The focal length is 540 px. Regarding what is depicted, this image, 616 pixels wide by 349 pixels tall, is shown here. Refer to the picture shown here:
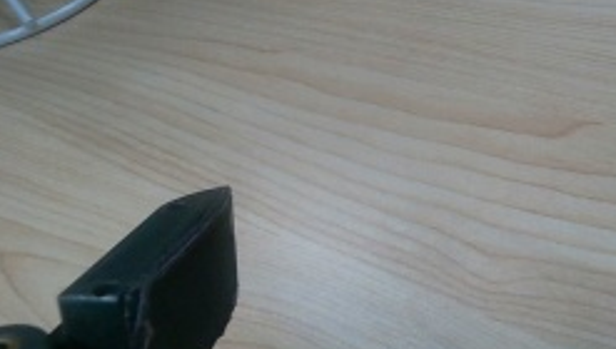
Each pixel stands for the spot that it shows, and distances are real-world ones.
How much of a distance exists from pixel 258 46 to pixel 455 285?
15.3cm

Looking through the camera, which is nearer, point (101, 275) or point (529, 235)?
point (101, 275)

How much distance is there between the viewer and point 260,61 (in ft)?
0.792

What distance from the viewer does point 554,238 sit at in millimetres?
145

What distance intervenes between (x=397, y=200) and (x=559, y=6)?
0.431 feet

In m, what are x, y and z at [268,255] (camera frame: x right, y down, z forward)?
(-0.011, 0.024, 0.163)

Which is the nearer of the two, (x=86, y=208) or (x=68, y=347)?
(x=68, y=347)

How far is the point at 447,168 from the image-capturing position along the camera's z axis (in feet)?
0.567

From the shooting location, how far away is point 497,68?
20.5 cm

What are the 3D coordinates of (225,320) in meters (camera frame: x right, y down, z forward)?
(-0.014, 0.025, 0.093)

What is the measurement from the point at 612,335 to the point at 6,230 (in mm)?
190

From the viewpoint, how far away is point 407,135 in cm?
18.8

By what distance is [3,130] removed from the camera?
0.240 meters

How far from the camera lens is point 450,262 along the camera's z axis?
147mm

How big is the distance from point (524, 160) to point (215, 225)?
117 millimetres

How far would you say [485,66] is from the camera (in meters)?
0.208

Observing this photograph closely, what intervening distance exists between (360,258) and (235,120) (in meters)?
0.085

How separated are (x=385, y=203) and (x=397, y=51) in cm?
8.6

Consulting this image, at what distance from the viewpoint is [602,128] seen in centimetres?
17.1

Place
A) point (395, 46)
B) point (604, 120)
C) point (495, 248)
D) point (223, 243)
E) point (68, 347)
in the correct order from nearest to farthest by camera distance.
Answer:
1. point (68, 347)
2. point (223, 243)
3. point (495, 248)
4. point (604, 120)
5. point (395, 46)

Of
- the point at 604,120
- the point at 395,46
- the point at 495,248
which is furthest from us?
the point at 395,46

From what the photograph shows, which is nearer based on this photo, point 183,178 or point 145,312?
point 145,312

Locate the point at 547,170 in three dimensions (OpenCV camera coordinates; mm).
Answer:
(76, -1, 163)
